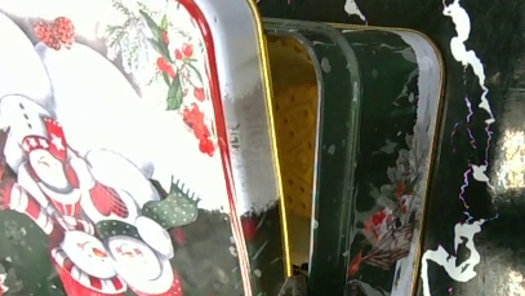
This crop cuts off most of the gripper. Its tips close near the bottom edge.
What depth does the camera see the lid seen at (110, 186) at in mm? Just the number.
162
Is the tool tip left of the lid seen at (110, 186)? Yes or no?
no
